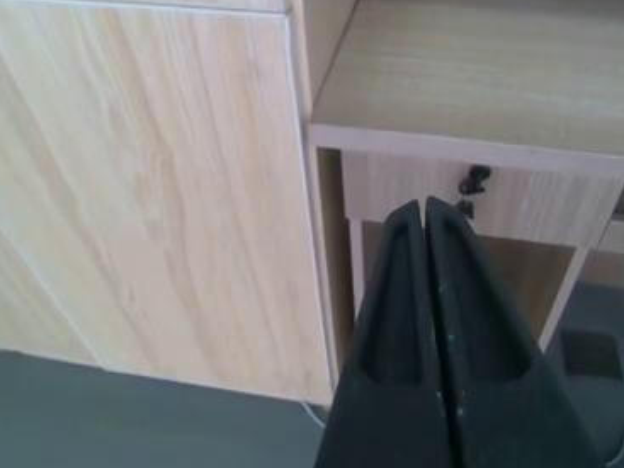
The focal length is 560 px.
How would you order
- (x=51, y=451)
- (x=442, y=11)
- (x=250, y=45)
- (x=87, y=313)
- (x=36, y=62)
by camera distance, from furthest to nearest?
(x=51, y=451) → (x=87, y=313) → (x=442, y=11) → (x=36, y=62) → (x=250, y=45)

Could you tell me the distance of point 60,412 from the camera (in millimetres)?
1128

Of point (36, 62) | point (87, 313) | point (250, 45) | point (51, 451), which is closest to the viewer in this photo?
point (250, 45)

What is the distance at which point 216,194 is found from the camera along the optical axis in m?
0.677

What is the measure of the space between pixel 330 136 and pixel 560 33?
1.080 ft

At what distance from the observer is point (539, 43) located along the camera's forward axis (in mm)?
646

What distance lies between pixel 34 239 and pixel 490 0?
2.322 ft

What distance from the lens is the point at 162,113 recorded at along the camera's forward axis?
1.984 ft

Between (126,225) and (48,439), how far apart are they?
585 mm

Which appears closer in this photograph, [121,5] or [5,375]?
[121,5]

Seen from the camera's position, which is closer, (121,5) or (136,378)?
(121,5)

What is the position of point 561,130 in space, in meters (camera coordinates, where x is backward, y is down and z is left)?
(-0.545, -0.105, -0.257)

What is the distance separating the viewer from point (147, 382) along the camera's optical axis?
1.154 metres

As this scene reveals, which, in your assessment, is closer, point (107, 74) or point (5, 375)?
point (107, 74)

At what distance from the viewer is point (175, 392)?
1.136 metres

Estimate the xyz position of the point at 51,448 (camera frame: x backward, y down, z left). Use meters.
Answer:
(-1.085, 0.405, 0.485)

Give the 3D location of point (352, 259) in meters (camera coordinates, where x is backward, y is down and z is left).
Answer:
(-0.759, 0.037, -0.059)

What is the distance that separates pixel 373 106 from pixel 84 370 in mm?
897

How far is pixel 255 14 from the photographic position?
50.2 cm

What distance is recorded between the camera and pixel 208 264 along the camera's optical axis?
783 mm

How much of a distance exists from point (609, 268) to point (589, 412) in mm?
340

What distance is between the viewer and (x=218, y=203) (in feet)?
2.261

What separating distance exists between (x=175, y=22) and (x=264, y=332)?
507 millimetres
